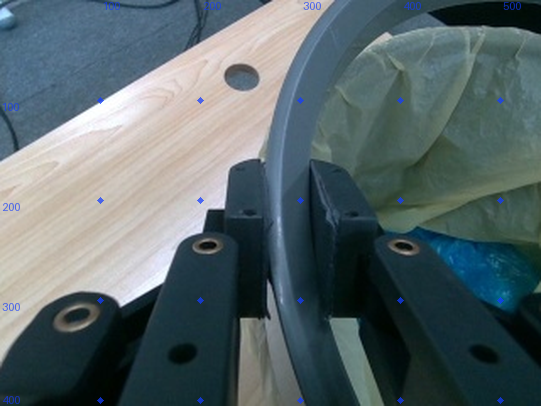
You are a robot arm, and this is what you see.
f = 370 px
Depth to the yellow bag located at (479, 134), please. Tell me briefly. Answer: 22.2 centimeters or so.
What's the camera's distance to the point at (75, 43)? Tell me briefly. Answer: 130.2 centimeters, roughly.
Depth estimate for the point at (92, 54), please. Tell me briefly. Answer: Roughly 128.9 centimeters from the viewpoint.
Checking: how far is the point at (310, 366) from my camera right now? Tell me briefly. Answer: 8.1 centimeters from the camera.
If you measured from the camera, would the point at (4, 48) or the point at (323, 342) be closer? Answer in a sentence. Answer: It's the point at (323, 342).
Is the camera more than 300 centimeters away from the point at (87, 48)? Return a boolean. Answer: False
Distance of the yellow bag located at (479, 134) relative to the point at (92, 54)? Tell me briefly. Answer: Close to 139.8 centimeters.
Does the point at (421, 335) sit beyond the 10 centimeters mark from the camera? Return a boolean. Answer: False
